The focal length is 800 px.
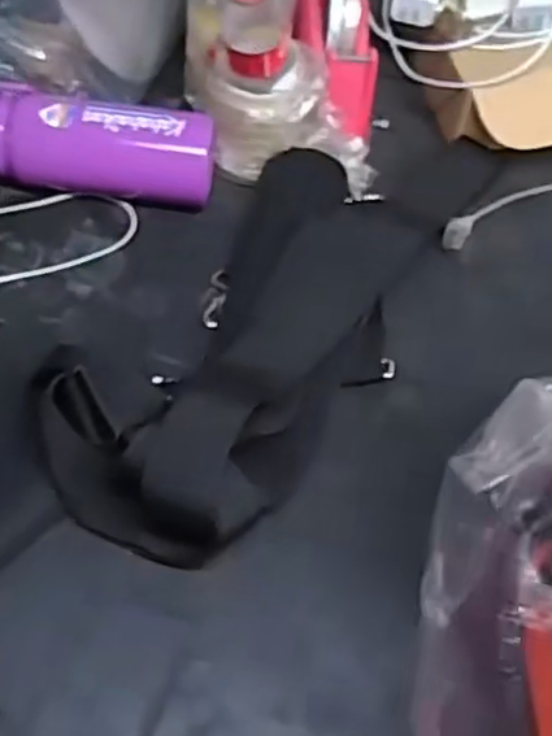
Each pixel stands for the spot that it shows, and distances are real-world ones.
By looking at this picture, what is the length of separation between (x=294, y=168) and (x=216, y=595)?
0.40 m

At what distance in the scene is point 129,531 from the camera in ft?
1.76

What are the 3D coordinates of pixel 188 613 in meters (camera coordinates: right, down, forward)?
(-0.059, 0.166, 0.530)

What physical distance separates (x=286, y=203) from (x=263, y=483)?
0.27 meters

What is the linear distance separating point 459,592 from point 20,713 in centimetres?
27.9

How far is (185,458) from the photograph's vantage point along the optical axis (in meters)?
0.51

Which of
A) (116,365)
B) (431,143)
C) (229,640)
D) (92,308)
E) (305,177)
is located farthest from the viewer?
(431,143)

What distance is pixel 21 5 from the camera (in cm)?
67.5

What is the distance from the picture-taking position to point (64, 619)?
0.52 m

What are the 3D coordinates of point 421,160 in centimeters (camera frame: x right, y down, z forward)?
(14.2, -20.3, 80.8)

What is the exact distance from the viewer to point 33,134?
2.251 ft

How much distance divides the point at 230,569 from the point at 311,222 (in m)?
0.32

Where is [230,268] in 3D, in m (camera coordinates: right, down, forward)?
(-0.040, -0.086, 0.697)

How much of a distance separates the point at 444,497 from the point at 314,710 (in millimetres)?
175

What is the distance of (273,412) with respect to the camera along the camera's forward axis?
60.1 cm

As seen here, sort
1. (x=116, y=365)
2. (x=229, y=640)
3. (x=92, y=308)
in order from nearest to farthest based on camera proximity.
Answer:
(x=229, y=640), (x=116, y=365), (x=92, y=308)

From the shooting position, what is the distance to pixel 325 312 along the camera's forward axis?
0.67 meters

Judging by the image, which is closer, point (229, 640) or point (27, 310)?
point (229, 640)

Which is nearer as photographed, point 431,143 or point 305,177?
point 305,177

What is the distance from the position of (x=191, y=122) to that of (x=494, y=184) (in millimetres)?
301

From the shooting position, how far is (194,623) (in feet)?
1.73

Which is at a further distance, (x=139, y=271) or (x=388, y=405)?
(x=139, y=271)

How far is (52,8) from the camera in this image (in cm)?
69.4
